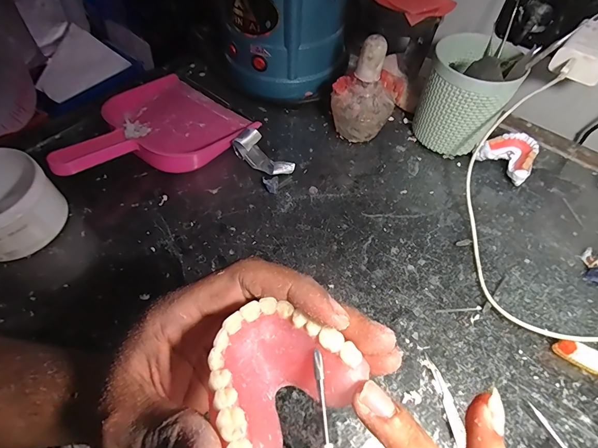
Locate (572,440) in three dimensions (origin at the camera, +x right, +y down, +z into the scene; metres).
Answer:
(0.207, 0.163, 0.262)

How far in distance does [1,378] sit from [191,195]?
0.224m

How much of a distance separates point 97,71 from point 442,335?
575mm

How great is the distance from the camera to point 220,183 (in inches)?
15.34

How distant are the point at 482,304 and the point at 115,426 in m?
0.301

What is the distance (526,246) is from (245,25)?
1.325 feet

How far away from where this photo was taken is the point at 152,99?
466 mm

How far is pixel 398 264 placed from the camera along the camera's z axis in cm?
34.2

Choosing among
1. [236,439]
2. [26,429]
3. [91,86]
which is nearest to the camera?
[236,439]

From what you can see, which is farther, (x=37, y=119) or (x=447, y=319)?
(x=37, y=119)

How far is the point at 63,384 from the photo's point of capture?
193mm

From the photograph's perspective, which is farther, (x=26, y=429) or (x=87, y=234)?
(x=87, y=234)

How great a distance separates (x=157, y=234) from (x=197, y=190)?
0.221 ft

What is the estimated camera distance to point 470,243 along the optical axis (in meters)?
0.354

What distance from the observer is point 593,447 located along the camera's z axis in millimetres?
260

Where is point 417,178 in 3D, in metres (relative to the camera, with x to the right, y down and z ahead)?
(0.142, -0.055, 0.407)

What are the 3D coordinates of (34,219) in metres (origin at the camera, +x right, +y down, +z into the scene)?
(-0.239, -0.004, 0.315)

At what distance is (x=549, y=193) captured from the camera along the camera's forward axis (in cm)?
39.9

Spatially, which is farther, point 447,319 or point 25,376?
point 447,319

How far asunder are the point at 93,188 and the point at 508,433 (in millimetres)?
455

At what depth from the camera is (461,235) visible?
0.363 meters

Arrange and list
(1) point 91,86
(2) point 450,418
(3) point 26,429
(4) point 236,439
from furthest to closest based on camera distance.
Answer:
1. (1) point 91,86
2. (2) point 450,418
3. (3) point 26,429
4. (4) point 236,439

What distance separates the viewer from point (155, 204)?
374 mm
